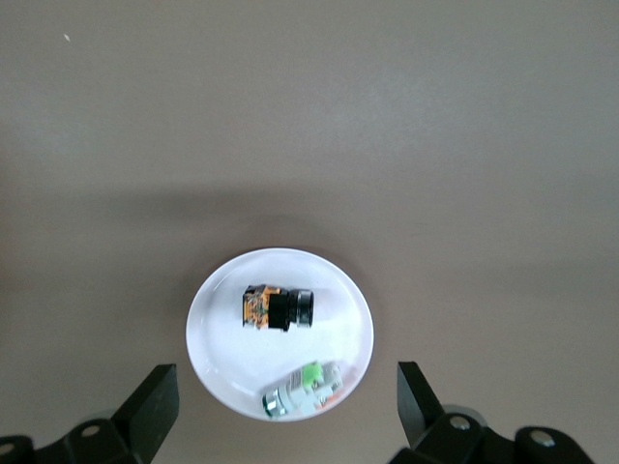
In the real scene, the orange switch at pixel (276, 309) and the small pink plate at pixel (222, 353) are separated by 9 centimetres, point to point.
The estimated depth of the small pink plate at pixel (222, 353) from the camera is 38 centimetres.
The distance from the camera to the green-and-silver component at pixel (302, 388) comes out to 37 centimetres.
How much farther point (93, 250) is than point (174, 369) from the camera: 22 centimetres.
